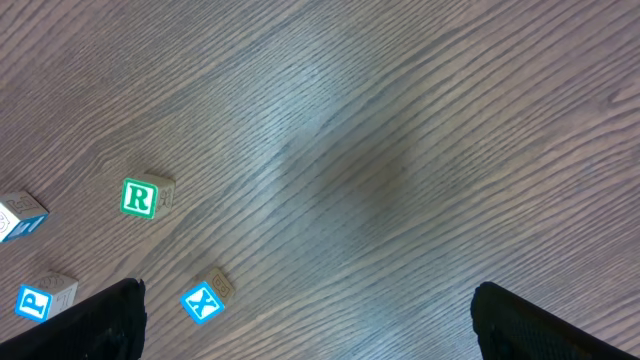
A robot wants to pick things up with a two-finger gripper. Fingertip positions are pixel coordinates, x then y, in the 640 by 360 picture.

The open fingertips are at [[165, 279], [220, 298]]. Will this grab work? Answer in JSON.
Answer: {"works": false, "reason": "finger_hits_object"}

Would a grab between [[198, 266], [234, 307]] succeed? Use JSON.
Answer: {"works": true}

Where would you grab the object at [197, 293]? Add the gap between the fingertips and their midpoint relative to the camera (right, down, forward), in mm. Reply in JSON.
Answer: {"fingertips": [[187, 274], [240, 298]], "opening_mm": 54, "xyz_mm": [-96, 100, 300]}

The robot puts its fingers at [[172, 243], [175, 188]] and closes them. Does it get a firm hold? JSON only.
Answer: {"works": false, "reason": "finger_hits_object"}

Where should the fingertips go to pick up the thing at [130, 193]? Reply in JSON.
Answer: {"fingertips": [[122, 176], [186, 207]]}

